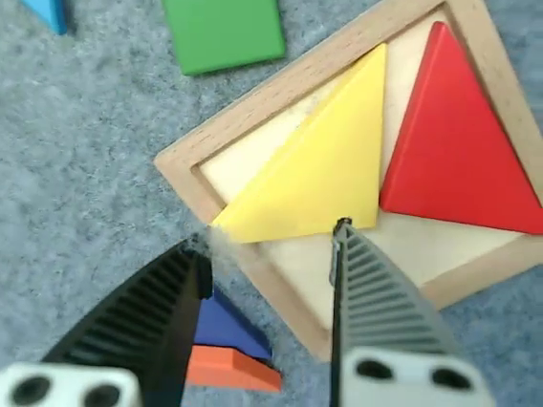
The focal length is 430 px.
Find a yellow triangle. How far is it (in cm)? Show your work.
Location: (323, 167)
Edges: (293, 130), (378, 205)
Apparent size = sqrt((378 - 293)^2 + (205 - 130)^2) = 113 px
Real size: about 4.2 cm
Depth = focal length * real size / apparent size = 430 * 4.2 / 113 = 16.0 cm
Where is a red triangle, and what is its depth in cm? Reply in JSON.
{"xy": [451, 139], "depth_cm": 15.0}
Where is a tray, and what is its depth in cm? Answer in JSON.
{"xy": [314, 64], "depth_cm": 14.0}
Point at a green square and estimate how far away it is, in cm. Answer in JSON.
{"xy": [217, 9], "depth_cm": 13.5}
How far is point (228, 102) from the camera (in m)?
0.156
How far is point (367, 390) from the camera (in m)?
0.069
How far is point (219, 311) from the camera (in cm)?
18.5
